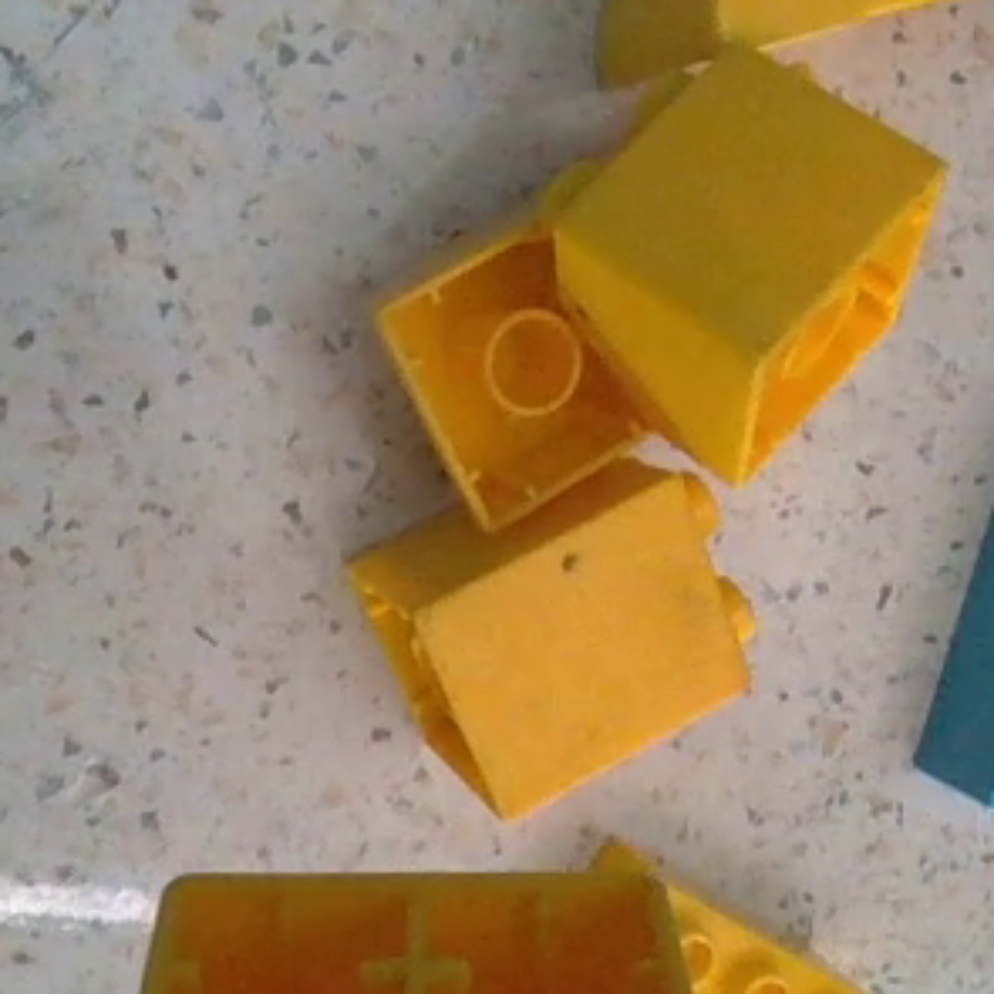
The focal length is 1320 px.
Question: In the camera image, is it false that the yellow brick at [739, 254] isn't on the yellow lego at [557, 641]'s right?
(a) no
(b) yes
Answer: b

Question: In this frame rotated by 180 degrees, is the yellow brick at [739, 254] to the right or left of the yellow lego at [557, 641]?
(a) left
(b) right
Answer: a

